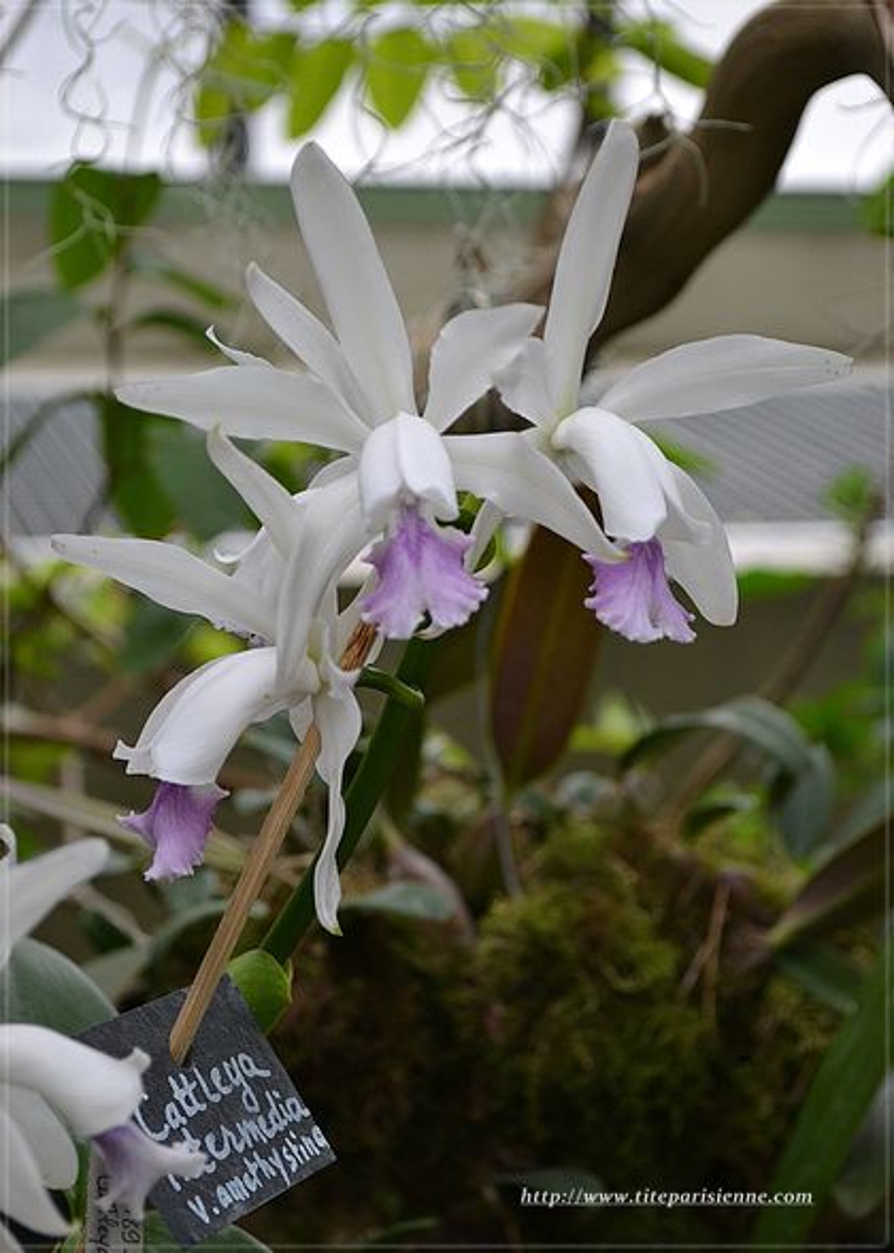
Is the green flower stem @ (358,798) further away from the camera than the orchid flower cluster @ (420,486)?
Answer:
Yes
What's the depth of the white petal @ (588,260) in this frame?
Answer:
54 cm
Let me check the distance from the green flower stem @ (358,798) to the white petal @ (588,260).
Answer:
13 cm
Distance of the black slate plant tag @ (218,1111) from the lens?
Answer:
54 cm
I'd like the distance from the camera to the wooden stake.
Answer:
55 cm
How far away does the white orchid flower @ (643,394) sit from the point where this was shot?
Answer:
54 cm
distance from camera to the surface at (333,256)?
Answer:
53 cm
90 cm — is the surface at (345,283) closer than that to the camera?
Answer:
Yes
